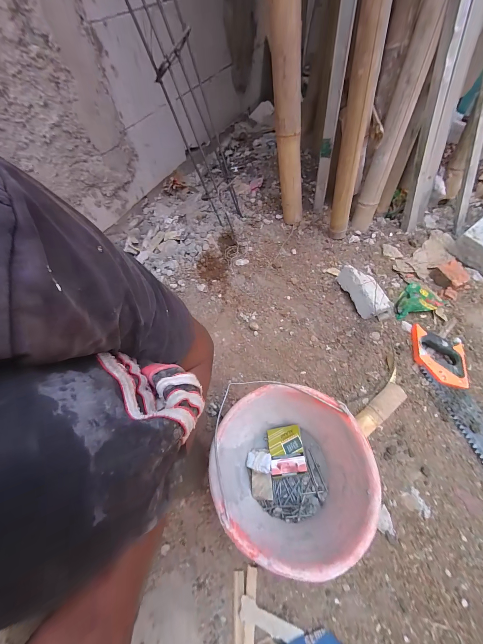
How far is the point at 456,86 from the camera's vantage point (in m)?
0.581

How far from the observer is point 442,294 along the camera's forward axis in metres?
0.672

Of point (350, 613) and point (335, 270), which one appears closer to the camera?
point (350, 613)

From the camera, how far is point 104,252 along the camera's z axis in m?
0.139

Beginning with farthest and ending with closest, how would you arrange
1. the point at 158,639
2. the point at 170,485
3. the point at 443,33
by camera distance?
the point at 443,33 → the point at 158,639 → the point at 170,485

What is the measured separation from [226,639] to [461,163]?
1.276 metres

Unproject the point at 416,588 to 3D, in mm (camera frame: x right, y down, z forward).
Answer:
(290, 442, 404)

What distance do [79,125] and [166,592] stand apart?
3.128ft

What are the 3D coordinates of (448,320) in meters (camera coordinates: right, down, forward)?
(0.542, -0.004, 0.637)

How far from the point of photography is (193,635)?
1.211 feet

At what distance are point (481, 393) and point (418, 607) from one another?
429 millimetres

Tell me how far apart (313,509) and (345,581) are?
11.5 cm

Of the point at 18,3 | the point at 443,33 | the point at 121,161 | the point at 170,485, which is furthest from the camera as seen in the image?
the point at 121,161

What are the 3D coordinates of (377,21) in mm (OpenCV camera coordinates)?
(232, -513, 416)

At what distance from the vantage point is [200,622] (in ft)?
1.233

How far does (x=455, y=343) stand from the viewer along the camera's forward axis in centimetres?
60.0

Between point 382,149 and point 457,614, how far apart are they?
974 millimetres

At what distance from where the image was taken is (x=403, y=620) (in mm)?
388

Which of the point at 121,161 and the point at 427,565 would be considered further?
the point at 121,161

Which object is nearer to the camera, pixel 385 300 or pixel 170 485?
pixel 170 485

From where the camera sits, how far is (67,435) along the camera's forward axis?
0.105 metres

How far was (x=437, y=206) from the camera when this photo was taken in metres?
0.851

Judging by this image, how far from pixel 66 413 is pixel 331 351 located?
58.7 centimetres
